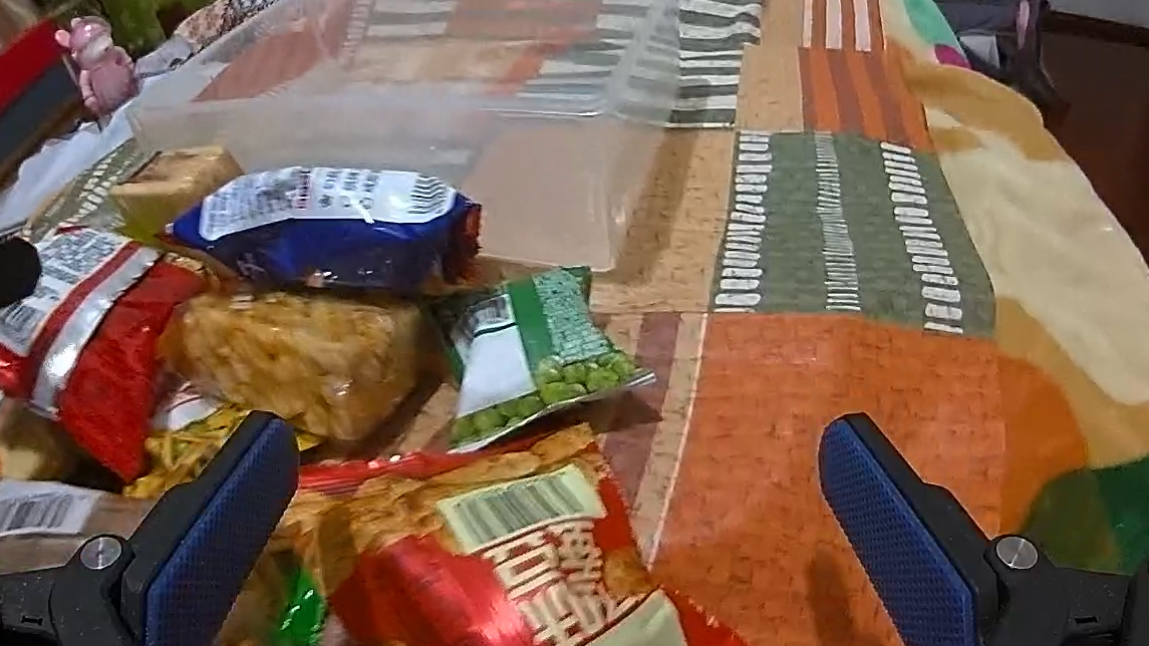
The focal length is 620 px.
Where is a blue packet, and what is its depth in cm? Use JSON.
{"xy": [335, 227], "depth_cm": 17.5}
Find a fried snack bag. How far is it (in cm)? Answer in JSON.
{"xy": [305, 357], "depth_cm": 16.1}
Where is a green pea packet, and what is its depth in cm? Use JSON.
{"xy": [546, 357], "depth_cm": 16.9}
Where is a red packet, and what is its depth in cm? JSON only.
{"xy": [546, 638], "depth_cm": 9.8}
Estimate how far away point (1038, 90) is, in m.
1.143
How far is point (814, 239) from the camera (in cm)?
22.0
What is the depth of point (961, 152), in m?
0.264
